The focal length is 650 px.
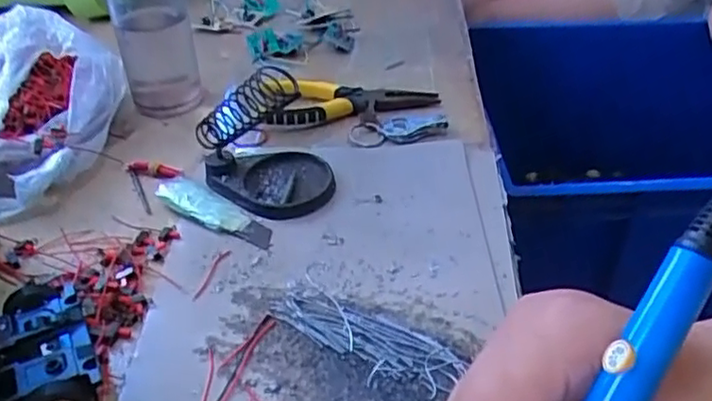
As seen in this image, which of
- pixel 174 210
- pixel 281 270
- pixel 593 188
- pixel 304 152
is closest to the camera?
pixel 281 270

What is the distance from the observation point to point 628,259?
616mm

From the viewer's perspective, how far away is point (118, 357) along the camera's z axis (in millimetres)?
363

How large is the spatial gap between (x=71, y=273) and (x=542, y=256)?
0.419 metres

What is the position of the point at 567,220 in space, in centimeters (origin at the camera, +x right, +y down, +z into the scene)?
(19.5, 1.9, 59.8)

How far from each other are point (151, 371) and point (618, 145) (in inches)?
32.42

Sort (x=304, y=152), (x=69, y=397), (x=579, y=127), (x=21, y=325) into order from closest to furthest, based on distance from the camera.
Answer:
(x=69, y=397) → (x=21, y=325) → (x=304, y=152) → (x=579, y=127)

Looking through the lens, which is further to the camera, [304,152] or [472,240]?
[304,152]

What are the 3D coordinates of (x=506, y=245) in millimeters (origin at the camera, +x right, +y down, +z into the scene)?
(99, 29, 425)

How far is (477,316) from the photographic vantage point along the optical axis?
0.371 metres

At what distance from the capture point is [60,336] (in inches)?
12.97

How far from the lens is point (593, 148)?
97.9 centimetres

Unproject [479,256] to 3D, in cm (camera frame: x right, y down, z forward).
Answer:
(7.9, 3.6, 41.7)

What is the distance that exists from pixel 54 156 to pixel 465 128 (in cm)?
31.5

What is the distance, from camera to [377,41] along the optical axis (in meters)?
0.660

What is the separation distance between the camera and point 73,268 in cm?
41.6

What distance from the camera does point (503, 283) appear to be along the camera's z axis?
397 millimetres

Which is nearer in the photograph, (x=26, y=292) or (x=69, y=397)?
(x=69, y=397)

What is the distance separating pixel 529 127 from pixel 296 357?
0.672 metres

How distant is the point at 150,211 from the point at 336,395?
0.213 m

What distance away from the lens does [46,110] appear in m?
0.512

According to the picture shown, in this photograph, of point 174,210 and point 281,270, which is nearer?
point 281,270

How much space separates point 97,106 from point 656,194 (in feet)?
1.599
